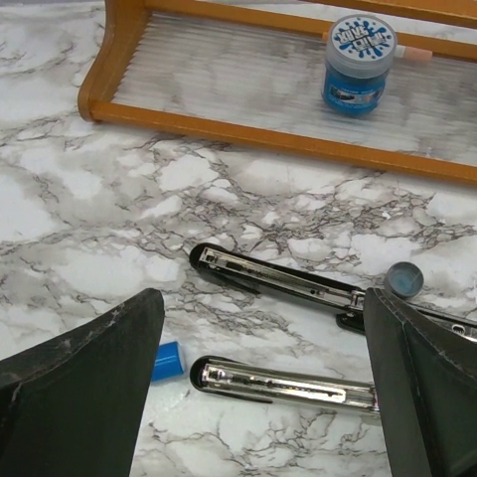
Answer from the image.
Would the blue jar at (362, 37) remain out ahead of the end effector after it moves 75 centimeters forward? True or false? False.
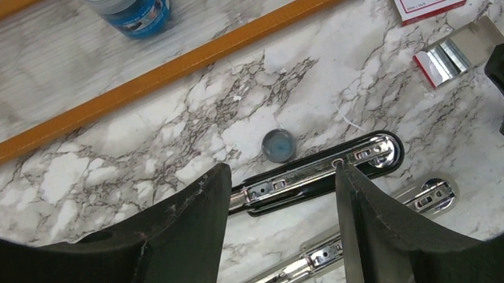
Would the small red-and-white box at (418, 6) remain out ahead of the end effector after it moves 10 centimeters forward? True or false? True.
